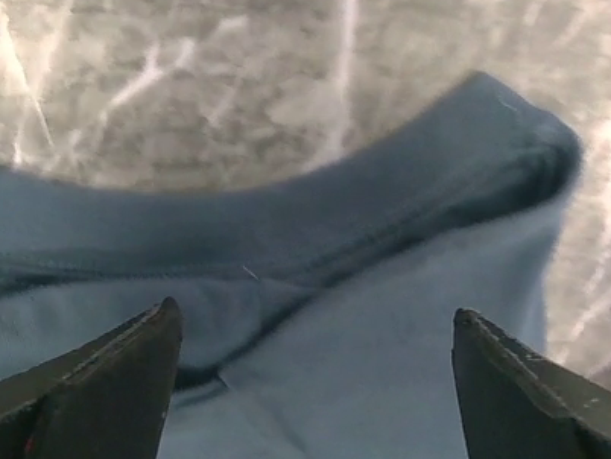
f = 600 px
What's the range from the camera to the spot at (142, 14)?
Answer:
6.0 in
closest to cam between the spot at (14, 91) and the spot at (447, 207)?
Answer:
The spot at (14, 91)
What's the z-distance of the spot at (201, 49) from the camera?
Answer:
6.3 in
